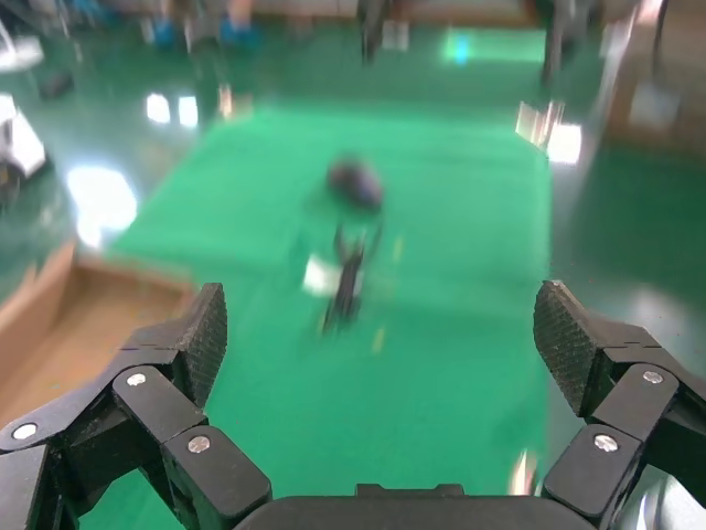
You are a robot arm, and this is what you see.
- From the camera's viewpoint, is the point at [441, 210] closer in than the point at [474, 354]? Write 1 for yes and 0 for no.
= 0
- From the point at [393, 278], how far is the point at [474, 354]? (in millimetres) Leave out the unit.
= 133
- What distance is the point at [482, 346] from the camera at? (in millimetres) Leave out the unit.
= 517
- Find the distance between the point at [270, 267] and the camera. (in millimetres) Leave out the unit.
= 601
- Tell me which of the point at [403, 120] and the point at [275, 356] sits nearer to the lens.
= point at [275, 356]
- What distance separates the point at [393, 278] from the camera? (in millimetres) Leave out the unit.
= 580
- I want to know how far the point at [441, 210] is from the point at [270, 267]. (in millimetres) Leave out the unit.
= 241
